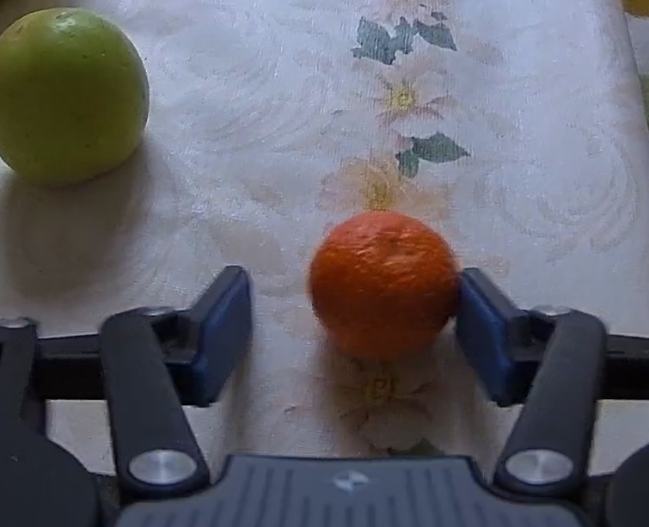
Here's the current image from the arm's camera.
Determine the distance from the spot at (x=385, y=220) to the spot at (x=337, y=137). Answer in inches.
2.7 inches
Determine the distance from the spot at (x=524, y=260) to the spot at (x=282, y=119). Answer in inches.
3.4 inches
Determine the distance from the spot at (x=327, y=223) to the spot at (x=631, y=96). Answer in inches.
4.3 inches
Out of the spot at (x=260, y=75) and the spot at (x=327, y=223), which one is the farther away?
the spot at (x=260, y=75)
